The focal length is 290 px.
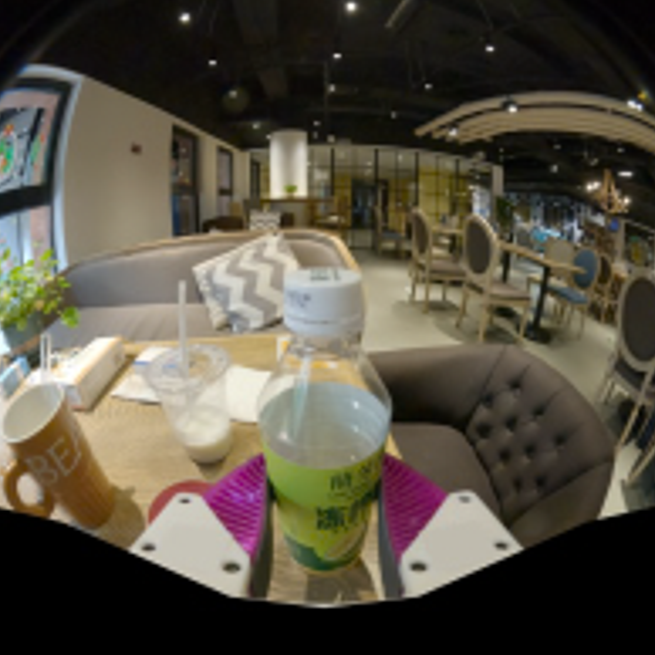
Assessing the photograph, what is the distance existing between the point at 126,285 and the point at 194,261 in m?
0.44

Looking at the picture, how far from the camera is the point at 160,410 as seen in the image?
1.138 ft

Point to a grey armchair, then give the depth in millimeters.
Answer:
(514, 420), 530 millimeters

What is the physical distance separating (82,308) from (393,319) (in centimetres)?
246.3

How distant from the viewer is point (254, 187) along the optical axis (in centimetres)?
587.7

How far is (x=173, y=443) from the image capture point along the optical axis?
0.29 meters

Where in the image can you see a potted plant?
(15, 295)

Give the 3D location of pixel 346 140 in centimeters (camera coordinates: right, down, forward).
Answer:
(37.5, -378.3, 506.1)

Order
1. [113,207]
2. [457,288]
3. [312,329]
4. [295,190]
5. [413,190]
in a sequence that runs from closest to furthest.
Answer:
[312,329]
[113,207]
[457,288]
[295,190]
[413,190]

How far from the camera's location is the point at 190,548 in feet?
0.20

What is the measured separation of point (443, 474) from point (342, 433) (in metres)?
0.60

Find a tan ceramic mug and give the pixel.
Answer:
[55, 460]

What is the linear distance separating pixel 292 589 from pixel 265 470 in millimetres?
141

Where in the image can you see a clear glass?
(187, 393)

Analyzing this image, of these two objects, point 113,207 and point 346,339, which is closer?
point 346,339

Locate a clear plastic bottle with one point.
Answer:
(325, 437)

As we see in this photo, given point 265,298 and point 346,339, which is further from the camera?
point 265,298

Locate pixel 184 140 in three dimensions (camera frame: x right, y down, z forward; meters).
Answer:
(-1.986, -2.644, 3.111)

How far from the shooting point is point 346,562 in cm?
13.5

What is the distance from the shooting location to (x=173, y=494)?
0.23 m

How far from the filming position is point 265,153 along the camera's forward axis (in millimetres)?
5540

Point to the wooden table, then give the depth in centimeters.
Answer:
(150, 470), 24.9 centimeters

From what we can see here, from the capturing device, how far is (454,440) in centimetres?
64.8
